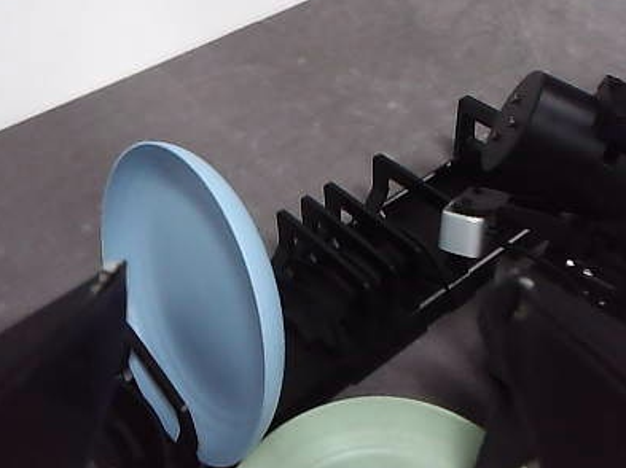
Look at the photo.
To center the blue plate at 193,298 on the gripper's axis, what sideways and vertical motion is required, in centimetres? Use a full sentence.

The alignment correction needed for the blue plate at 193,298 in the end effector's frame is 7.9 centimetres to the left and 19.6 centimetres down.

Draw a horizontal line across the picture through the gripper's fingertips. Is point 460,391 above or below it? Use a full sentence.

In the picture, point 460,391 is below the gripper's fingertips.

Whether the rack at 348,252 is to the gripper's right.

Yes.

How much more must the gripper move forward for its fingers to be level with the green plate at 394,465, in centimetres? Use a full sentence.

Counting only the direction the gripper points, the green plate at 394,465 is ahead of the jaw tips by 24.8 centimetres.

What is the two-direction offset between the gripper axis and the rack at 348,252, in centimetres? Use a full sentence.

The alignment correction needed for the rack at 348,252 in the gripper's own frame is 2.6 centimetres to the right and 18.6 centimetres down.

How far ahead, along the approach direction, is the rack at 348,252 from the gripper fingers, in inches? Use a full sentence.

The axial distance from the jaws to the rack at 348,252 is 13.8 inches.

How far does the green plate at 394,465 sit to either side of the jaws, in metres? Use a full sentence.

I need to move sideways to line up with the green plate at 394,465, and the move is 0.051 metres to the right.

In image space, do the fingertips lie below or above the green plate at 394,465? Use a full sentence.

In the photo, the fingertips are above the green plate at 394,465.

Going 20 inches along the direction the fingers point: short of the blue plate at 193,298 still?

No.

